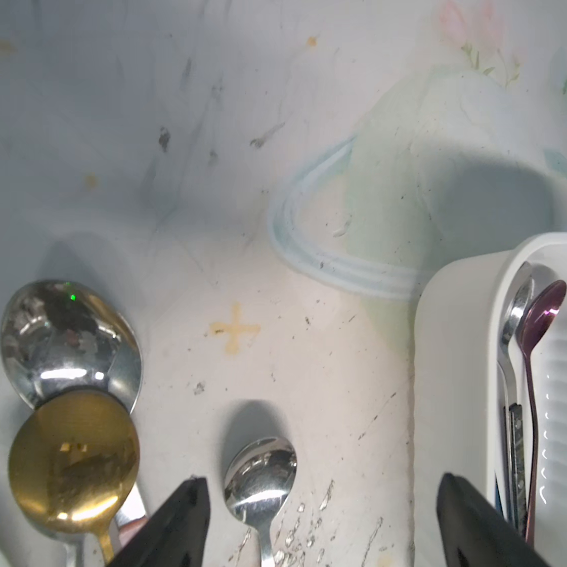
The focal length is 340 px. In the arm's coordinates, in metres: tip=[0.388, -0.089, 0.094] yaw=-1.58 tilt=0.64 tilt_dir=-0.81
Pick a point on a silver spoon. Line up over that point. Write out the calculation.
Silver spoon: pixel (261, 472)
Where the gripper would land: (247, 386)
Offset right in the image: about 0.000 m
Offset up in the image: about -0.030 m
Image right, in the arm's axes = (cos(yaw), sin(yaw)) = (cos(-1.58), sin(-1.58)) = (-0.009, -1.000)
Image up, in the arm's axes = (-sin(yaw), cos(yaw)) = (1.000, -0.009)
Move = offset right * image right + offset up * image up = 0.000 * (-0.009, -1.000) + (-0.030) * (1.000, -0.009) = (-0.030, 0.000) m
Goal = tip + move = (0.388, -0.089) + (-0.030, 0.000) = (0.358, -0.089) m
Distance to move = sqrt((-0.030)^2 + 0.000^2) = 0.030 m
Lined up to begin with (within 0.02 m)? 0.030 >= 0.02, so no
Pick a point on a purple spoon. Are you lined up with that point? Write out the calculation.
Purple spoon: pixel (541, 314)
Where the gripper would land: (247, 386)
Offset right in the image: about 0.208 m
Offset up in the image: about 0.023 m
Image right, in the arm's axes = (cos(yaw), sin(yaw)) = (cos(-1.58), sin(-1.58)) = (-0.009, -1.000)
Image up, in the arm's axes = (-sin(yaw), cos(yaw)) = (1.000, -0.009)
Move = offset right * image right + offset up * image up = 0.208 * (-0.009, -1.000) + 0.023 * (1.000, -0.009) = (0.021, -0.208) m
Goal = tip + move = (0.388, -0.089) + (0.021, -0.208) = (0.409, -0.297) m
Distance to move = sqrt(0.021^2 + (-0.208)^2) = 0.209 m
Lined up (within 0.02 m)? 0.209 >= 0.02, so no
